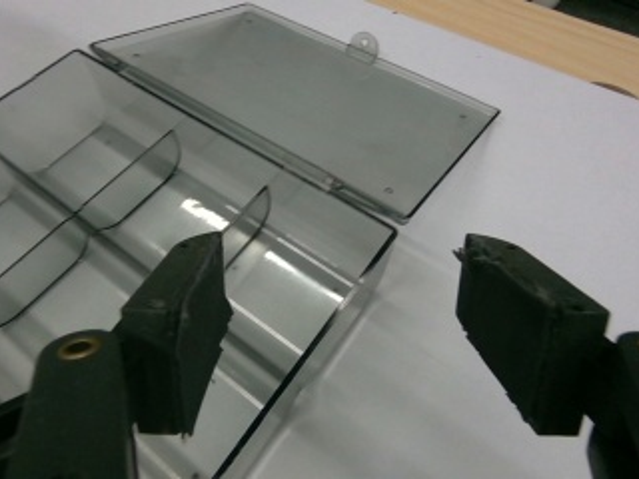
Any idea how far the lid near 304,98 is from the box near 64,188, in centimetres? Digits only. Answer: 13.9
Any idea how far the spot at 556,86 is from the spot at 182,270, in centimetres? Digits only. Answer: 25.8
Any idea how far the spot at 110,364 is from the spot at 602,446, in centimetres? Digits only. Answer: 7.3
Any idea how far the spot at 432,46 is from the spot at 540,130, in centimetres? Digits only. Answer: 8.7
